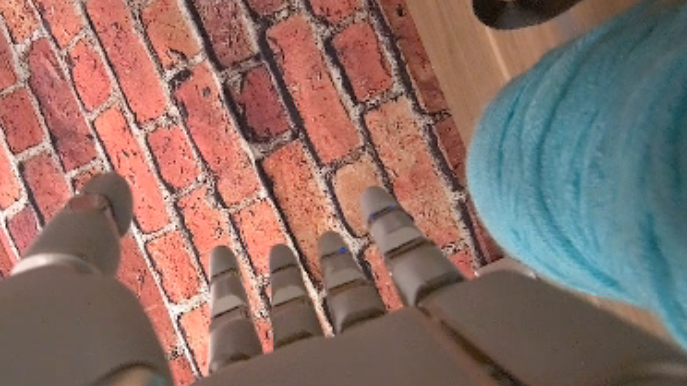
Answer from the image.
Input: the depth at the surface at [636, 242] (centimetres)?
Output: 13 centimetres.
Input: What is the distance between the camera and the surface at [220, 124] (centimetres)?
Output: Looks like 54 centimetres.
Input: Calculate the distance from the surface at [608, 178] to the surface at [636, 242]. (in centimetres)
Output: Roughly 2 centimetres.
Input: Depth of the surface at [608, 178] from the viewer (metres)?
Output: I'd estimate 0.15 metres.
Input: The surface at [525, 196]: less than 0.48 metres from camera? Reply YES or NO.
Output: YES.
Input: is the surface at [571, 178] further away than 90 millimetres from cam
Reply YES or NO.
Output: YES.
